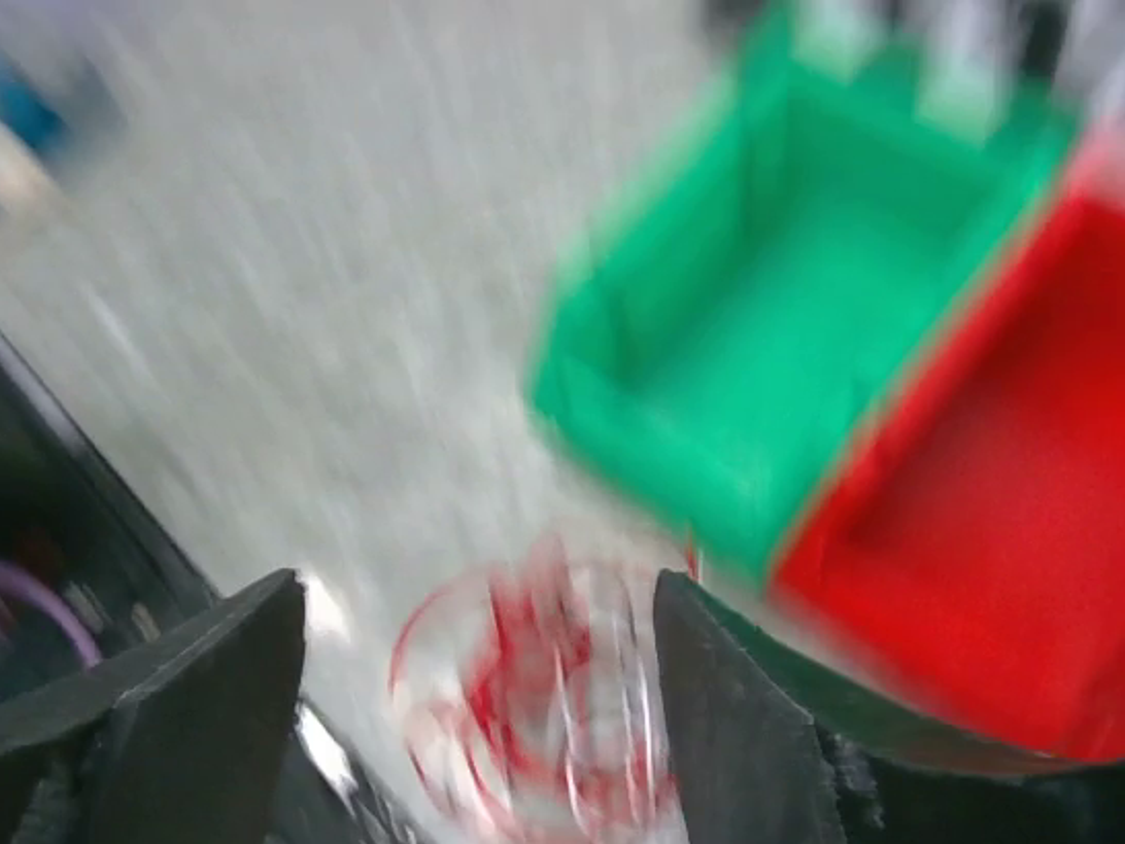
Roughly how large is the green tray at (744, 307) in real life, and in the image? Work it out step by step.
Physical span ≈ 18.8 cm
Opposite edges: (618, 485), (919, 70)
Span in the image = √((919 − 618)² + (485 − 70)²) = 513 px
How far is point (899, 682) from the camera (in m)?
0.297
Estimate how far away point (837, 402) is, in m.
0.256
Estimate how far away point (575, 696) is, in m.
0.324
